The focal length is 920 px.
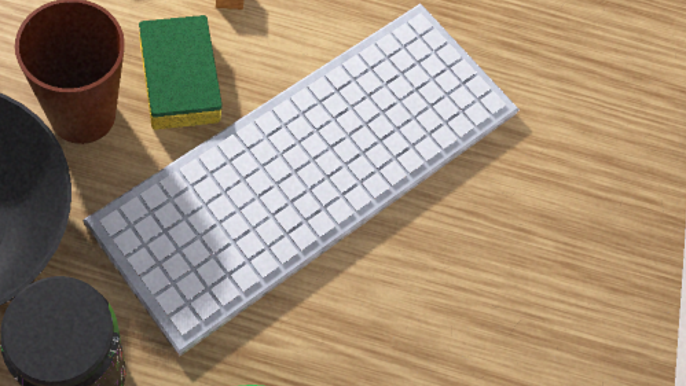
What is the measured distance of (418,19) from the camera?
81.9cm

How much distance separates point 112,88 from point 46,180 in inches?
3.67

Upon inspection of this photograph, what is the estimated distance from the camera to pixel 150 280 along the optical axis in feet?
2.256

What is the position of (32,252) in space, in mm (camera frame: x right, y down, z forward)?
(-235, 45, 676)

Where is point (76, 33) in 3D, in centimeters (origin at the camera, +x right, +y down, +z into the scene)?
(-20.6, -12.3, 68.9)

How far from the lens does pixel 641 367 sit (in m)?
0.752

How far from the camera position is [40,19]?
657 mm

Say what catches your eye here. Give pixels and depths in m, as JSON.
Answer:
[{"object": "sponge", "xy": [180, 72], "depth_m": 0.743}]

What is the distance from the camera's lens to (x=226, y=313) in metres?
0.692

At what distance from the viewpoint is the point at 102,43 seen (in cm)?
69.2

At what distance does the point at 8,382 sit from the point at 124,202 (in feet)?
0.525

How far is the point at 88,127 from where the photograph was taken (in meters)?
0.703

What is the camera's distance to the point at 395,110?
78.0cm
